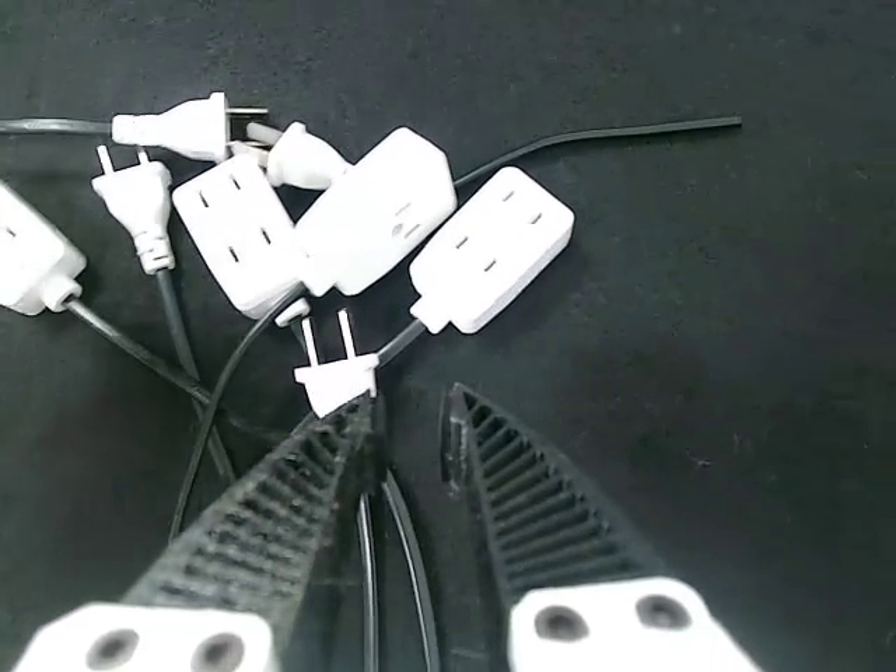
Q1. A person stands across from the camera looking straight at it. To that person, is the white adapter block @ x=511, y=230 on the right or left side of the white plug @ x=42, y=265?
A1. left

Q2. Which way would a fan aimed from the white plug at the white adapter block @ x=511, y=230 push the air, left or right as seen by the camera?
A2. right

